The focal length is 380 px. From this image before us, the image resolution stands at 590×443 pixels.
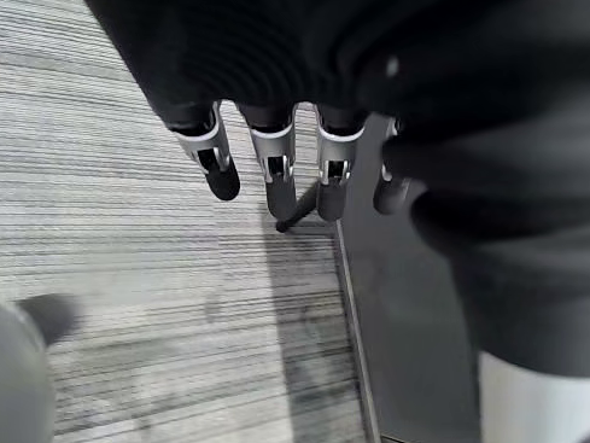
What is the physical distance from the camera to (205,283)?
2.028 feet

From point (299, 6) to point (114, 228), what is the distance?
0.596 metres

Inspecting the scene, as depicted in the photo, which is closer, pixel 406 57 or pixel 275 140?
pixel 406 57

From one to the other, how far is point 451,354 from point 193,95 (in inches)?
12.97

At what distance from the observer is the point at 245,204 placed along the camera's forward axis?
2.268 feet

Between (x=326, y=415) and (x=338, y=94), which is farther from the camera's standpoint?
(x=326, y=415)

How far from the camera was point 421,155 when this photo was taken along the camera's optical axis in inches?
2.58

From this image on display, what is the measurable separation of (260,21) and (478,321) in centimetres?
6.9

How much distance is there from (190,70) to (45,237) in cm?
58.1

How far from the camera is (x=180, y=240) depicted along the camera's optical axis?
0.623 m

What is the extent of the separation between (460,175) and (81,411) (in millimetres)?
601

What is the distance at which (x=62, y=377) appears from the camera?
19.82 inches

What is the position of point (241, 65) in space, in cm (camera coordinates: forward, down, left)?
(7.9, -3.0, 1.0)

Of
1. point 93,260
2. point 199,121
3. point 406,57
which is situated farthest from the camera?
point 93,260

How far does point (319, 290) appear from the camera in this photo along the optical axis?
2.299 feet

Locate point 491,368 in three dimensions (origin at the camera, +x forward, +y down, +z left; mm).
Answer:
(76, 32, -43)

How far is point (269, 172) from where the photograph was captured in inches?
6.44

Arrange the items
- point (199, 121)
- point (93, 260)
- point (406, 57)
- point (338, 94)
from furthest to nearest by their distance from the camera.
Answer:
point (93, 260), point (199, 121), point (338, 94), point (406, 57)

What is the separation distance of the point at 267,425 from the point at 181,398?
147mm

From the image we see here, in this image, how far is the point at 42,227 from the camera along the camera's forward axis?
1.834ft

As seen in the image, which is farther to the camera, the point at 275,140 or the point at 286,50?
the point at 275,140

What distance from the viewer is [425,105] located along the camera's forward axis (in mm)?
62

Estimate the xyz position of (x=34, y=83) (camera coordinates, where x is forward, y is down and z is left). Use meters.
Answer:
(0.618, -0.204, 0.392)
